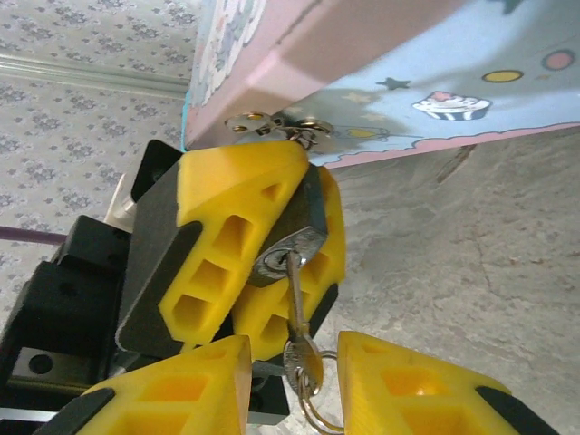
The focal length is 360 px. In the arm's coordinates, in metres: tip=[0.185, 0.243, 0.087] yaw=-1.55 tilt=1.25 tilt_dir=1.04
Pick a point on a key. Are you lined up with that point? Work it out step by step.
Key: at (295, 299)
Spot straight below the gripper: (492, 324)
Gap right in the picture ≈ -0.006 m
Gap up in the picture ≈ 0.013 m
Picture right, in the arm's axes = (cos(yaw), sin(yaw)) = (cos(-1.55), sin(-1.55)) = (0.021, -1.000)
Picture up, in the arm's axes = (-sin(yaw), cos(yaw)) = (1.000, 0.021)
Move = gap right * picture right + gap up * picture up = -0.006 * (0.021, -1.000) + 0.013 * (1.000, 0.021) = (0.013, 0.006) m
Goal = tip + move = (0.185, 0.243) + (0.013, 0.006) = (0.198, 0.249) m
Distance to move = sqrt(0.013^2 + 0.006^2) = 0.014 m
Lined up (within 0.02 m)? 0.014 < 0.02, so yes
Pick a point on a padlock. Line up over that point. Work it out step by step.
Padlock: at (288, 246)
Spot straight below the gripper: (492, 324)
Gap right in the picture ≈ -0.001 m
Gap up in the picture ≈ 0.028 m
Picture right, in the arm's axes = (cos(yaw), sin(yaw)) = (cos(-1.55), sin(-1.55)) = (0.021, -1.000)
Picture up, in the arm's axes = (-sin(yaw), cos(yaw)) = (1.000, 0.021)
Move = gap right * picture right + gap up * picture up = -0.001 * (0.021, -1.000) + 0.028 * (1.000, 0.021) = (0.028, 0.002) m
Goal = tip + move = (0.185, 0.243) + (0.028, 0.002) = (0.213, 0.245) m
Distance to move = sqrt(0.028^2 + 0.002^2) = 0.028 m
Lined up to begin with (within 0.02 m)? 0.028 >= 0.02, so no
